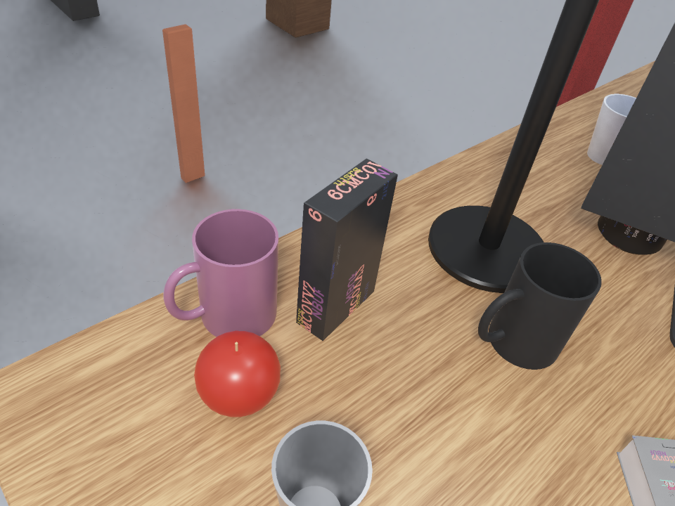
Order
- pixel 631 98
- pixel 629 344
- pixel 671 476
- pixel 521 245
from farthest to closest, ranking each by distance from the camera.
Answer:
pixel 631 98 → pixel 521 245 → pixel 629 344 → pixel 671 476

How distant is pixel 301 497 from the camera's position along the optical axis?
1.565ft

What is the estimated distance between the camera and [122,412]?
52.2 centimetres

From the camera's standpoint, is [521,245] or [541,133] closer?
[541,133]

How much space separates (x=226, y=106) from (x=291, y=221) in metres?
0.804

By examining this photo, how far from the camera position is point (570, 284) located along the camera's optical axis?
0.591 metres

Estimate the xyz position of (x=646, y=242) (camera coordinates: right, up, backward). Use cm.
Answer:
(39.7, 1.3, -72.6)

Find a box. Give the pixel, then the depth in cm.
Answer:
(342, 246), 51.8 cm

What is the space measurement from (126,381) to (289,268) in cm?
22.0

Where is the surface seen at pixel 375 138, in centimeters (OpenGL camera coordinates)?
(16.4, 49.2, -241.8)

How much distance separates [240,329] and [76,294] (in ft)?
4.204

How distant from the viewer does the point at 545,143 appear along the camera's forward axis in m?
0.927

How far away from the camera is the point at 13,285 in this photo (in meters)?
1.669

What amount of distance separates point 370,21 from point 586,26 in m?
3.020

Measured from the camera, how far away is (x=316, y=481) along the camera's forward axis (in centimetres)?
48.1

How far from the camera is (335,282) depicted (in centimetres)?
54.8

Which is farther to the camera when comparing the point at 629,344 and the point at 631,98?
the point at 631,98

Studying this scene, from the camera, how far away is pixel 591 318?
660 millimetres
